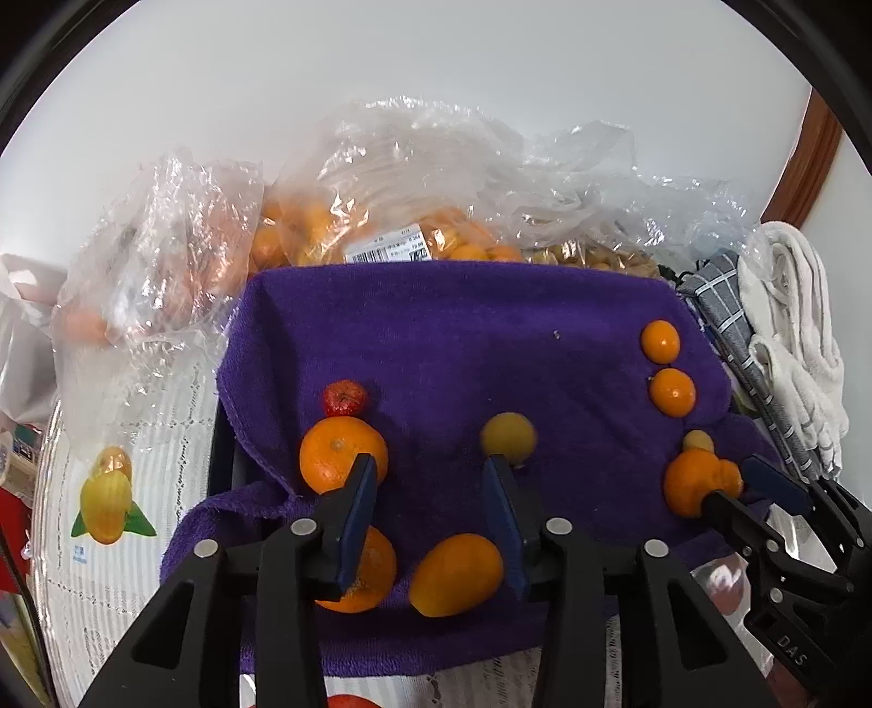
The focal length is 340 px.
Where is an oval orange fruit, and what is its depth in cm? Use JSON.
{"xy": [455, 575], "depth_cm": 11.1}
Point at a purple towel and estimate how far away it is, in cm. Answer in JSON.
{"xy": [464, 338], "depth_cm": 21.1}
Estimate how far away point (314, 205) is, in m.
0.197
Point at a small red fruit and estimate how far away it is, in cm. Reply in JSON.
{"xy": [345, 398], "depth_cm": 15.9}
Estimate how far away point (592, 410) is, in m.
0.191
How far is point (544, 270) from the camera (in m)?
0.215
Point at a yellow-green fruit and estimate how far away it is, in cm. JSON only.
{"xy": [508, 437], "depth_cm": 15.5}
